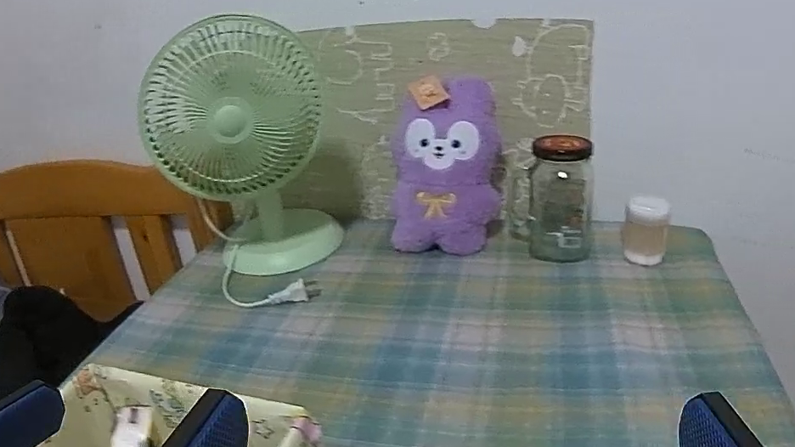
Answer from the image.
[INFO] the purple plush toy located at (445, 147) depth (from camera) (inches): 24.5
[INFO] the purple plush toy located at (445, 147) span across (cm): 12.0
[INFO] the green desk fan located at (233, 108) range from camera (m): 0.494
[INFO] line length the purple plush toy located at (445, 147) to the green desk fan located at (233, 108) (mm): 254
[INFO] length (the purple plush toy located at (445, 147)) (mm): 218
